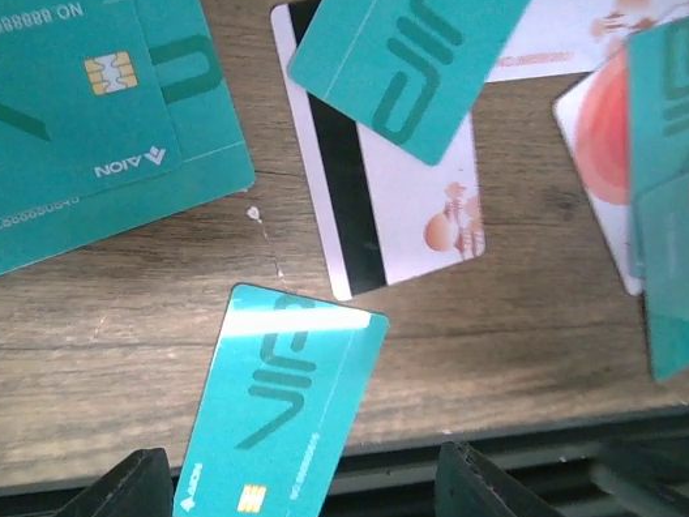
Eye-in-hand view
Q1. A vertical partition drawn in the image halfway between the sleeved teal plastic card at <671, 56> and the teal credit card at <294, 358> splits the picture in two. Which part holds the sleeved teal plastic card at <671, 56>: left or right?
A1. right

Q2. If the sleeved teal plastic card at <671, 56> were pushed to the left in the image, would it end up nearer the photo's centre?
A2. yes

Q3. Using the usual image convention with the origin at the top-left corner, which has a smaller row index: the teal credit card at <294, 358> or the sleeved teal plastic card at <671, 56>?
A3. the sleeved teal plastic card

